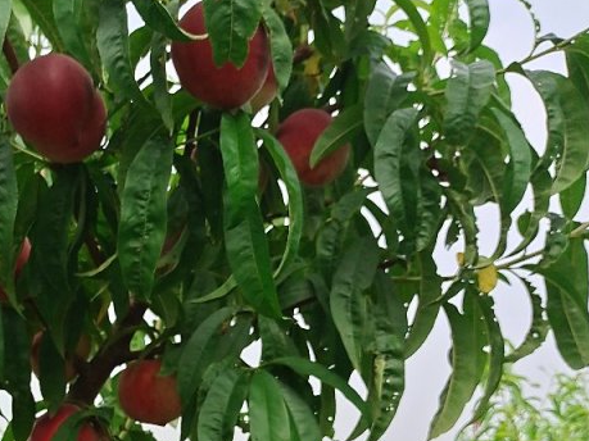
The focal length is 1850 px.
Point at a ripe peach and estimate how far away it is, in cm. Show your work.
Pixel: (57, 108)
Endpoints: (30, 63), (86, 157)
Size in the image = sqrt((86 - 30)**2 + (157 - 63)**2) = 109 px
Actual size ~ 8.3 cm
Distance from the camera = focal length * actual size / size in the image = 1850 * 8.3 / 109 = 140.9 cm
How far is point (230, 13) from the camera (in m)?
1.241
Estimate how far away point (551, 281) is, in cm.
152.1
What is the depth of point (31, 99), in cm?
138.4
